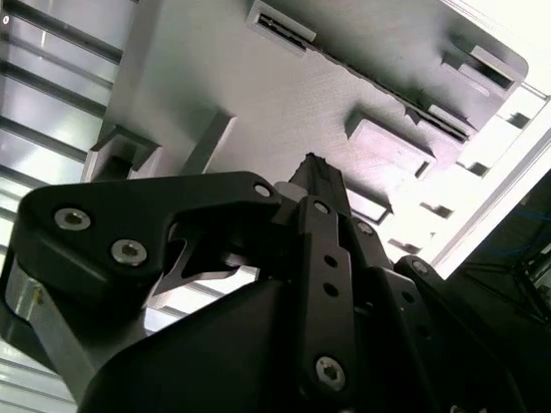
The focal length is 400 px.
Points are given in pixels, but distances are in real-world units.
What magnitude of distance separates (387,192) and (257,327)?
8.46 inches

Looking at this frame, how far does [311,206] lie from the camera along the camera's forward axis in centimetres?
12.5

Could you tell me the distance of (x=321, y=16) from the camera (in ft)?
0.72

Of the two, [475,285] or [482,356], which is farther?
[475,285]

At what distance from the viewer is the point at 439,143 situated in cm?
25.0

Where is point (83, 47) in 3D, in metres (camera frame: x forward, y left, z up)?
(0.244, 0.118, 0.098)

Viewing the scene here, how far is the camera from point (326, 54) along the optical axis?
22.4cm

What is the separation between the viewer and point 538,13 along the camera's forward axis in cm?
21.3

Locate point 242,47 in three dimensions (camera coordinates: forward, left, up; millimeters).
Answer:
(231, 19, 93)

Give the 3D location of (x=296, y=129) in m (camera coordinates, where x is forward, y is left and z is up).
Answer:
(0.254, -0.014, 0.050)

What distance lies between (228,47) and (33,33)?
12.0 centimetres

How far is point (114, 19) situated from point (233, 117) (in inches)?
3.48

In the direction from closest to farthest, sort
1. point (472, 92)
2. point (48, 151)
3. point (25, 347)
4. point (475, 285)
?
point (25, 347)
point (472, 92)
point (48, 151)
point (475, 285)

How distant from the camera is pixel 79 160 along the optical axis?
286 millimetres

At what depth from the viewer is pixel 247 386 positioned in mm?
65

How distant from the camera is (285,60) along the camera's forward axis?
9.15 inches

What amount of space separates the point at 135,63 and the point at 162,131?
0.04 meters

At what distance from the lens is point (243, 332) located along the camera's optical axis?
75 millimetres

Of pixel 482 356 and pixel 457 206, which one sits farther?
pixel 457 206

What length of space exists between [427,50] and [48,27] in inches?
8.88

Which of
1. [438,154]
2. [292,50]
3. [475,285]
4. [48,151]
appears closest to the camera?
[292,50]

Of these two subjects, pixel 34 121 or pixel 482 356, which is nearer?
pixel 482 356

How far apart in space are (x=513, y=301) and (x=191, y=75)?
1150mm
